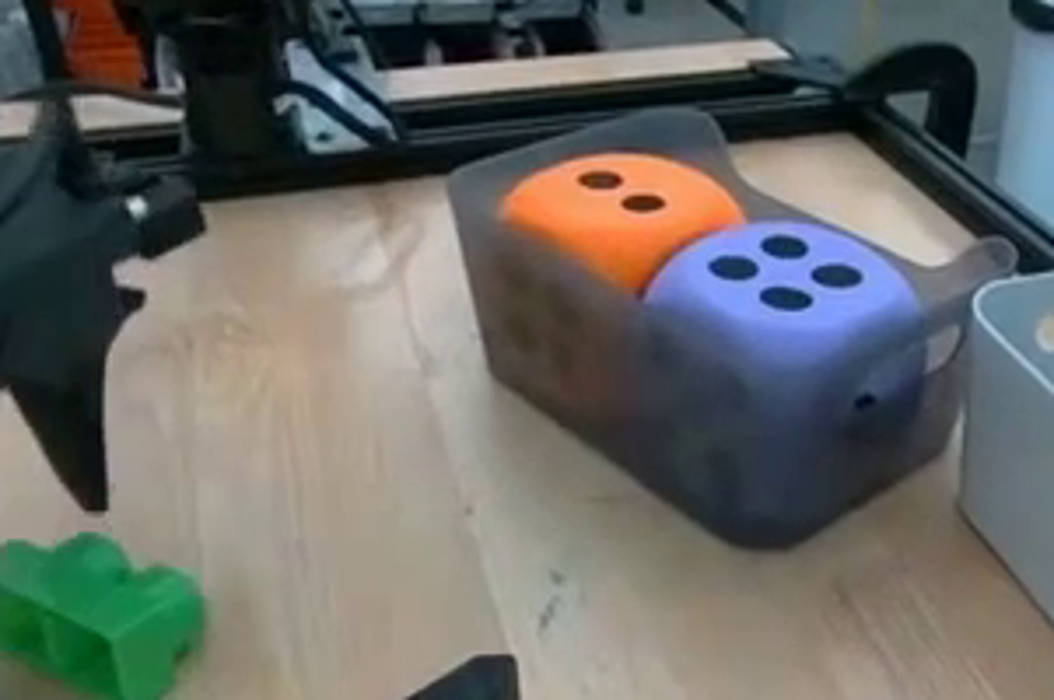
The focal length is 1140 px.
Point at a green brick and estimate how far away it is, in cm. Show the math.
Position in the image: (99, 621)
Edge pixels: (50, 677), (111, 543)
Size in the image = sqrt((111 - 50)**2 + (677 - 543)**2) = 147 px
Real size ~ 4.5 cm
Depth = focal length * real size / size in the image = 1140 * 4.5 / 147 = 34.9 cm
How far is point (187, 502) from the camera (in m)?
0.41
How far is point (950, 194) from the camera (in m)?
0.62
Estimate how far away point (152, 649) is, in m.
0.33
